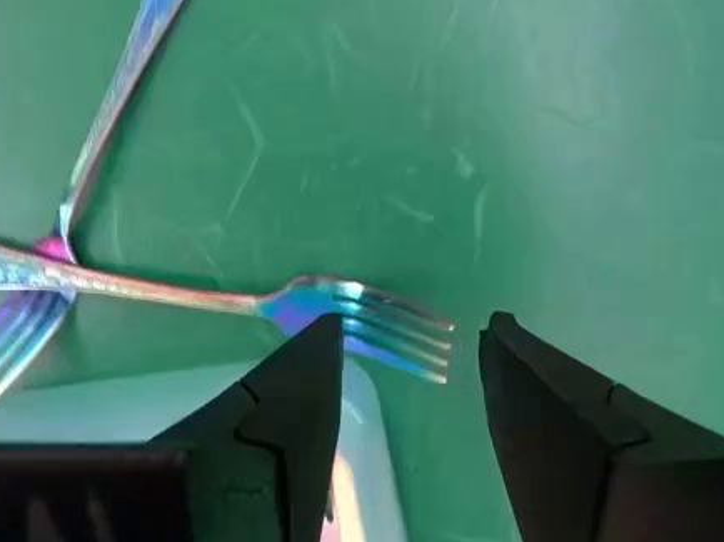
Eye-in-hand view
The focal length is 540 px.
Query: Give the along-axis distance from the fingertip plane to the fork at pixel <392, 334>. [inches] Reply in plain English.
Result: Still 3 inches.
